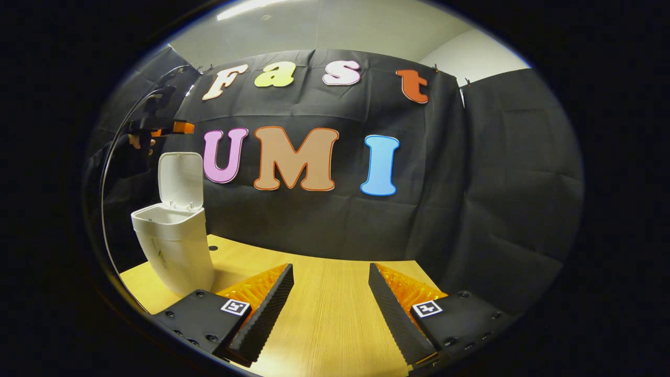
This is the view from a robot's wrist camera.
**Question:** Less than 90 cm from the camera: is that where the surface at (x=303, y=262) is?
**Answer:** yes

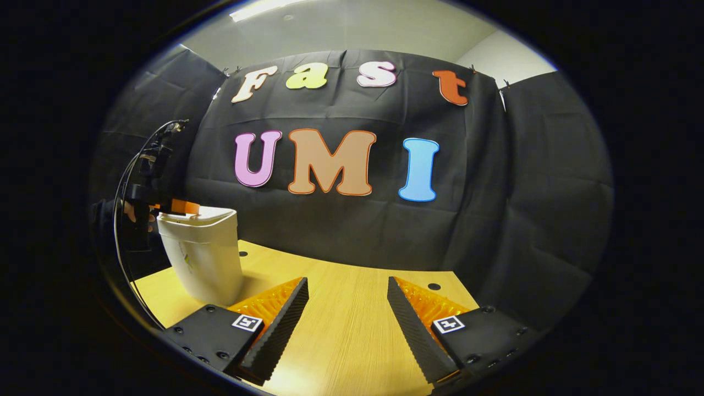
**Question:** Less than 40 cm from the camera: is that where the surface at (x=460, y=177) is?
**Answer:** no

